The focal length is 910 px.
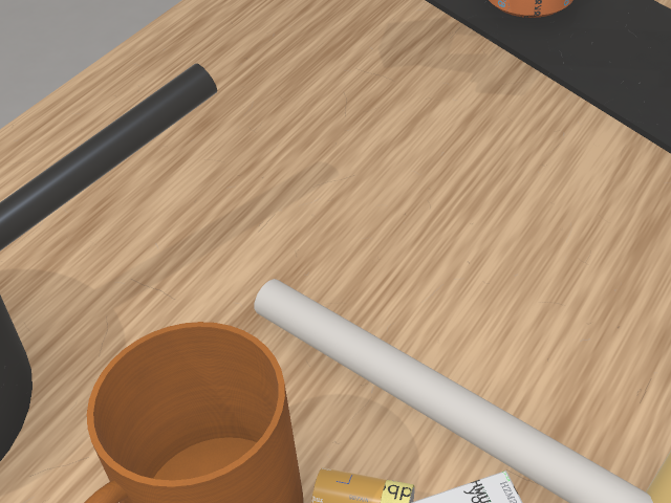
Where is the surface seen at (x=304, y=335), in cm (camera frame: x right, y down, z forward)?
(-1.9, 5.1, 55.1)

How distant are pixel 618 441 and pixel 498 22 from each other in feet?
1.39

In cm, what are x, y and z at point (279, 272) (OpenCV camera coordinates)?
(-3.7, 1.4, 60.9)

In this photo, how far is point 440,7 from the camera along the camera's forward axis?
0.82m

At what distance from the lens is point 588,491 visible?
460mm

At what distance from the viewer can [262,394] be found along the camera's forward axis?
0.47 metres

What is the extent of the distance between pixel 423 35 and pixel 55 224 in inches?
13.99

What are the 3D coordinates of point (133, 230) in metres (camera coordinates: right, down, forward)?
(-0.142, -0.015, 0.646)

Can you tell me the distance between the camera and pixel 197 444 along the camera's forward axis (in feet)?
1.69

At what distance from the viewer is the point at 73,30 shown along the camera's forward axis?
225.4 centimetres

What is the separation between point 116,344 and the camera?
575 mm

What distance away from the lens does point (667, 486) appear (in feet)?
1.50

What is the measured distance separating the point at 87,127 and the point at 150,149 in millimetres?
62

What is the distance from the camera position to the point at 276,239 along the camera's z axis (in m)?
0.63

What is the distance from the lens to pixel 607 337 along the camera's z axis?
555 millimetres

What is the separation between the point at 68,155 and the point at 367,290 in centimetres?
20.3

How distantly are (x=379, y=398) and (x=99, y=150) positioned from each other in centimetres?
21.9
